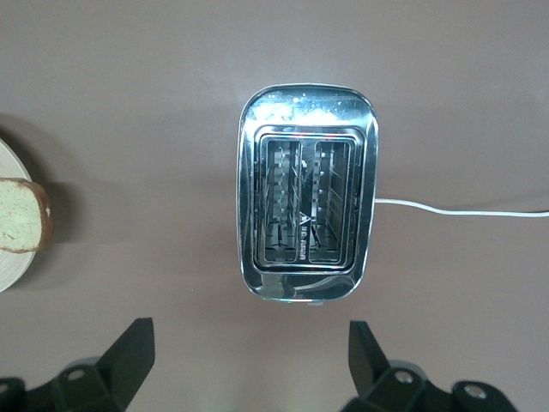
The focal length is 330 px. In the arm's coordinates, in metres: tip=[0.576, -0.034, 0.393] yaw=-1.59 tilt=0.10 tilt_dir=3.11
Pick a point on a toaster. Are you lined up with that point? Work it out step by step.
Toaster: at (307, 202)
Where the gripper would land: (265, 219)
Error right in the picture: about 0.049 m
Error up in the picture: about 0.017 m
Picture right, in the arm's axes = (cos(yaw), sin(yaw)) = (cos(-1.59), sin(-1.59)) = (-0.019, -1.000)
Picture up, in the arm's axes = (-sin(yaw), cos(yaw)) = (1.000, -0.019)
Move = error right * picture right + error up * picture up = 0.049 * (-0.019, -1.000) + 0.017 * (1.000, -0.019) = (0.016, -0.049) m
Target = tip + move = (0.576, -0.034) + (0.016, -0.049) = (0.592, -0.083) m
Length of the move = sqrt(0.016^2 + (-0.049)^2) = 0.052 m
Lined up (within 0.02 m)? 0.052 >= 0.02, so no
